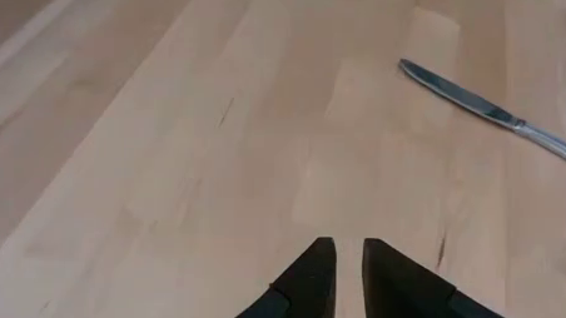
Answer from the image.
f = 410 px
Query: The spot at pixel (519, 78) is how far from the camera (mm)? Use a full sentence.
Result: In camera coordinates, the spot at pixel (519, 78) has a depth of 352 mm.
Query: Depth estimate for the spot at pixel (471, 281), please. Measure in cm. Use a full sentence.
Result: The z-distance from the camera to the spot at pixel (471, 281) is 23.6 cm.
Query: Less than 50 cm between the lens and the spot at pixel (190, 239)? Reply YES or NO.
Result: YES
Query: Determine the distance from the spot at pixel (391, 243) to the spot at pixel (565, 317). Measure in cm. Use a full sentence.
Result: The vector from the spot at pixel (391, 243) to the spot at pixel (565, 317) has a length of 11.2 cm.
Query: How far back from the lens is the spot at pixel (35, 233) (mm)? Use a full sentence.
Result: The spot at pixel (35, 233) has a depth from the camera of 223 mm.
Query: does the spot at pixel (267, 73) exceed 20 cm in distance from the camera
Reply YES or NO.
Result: YES
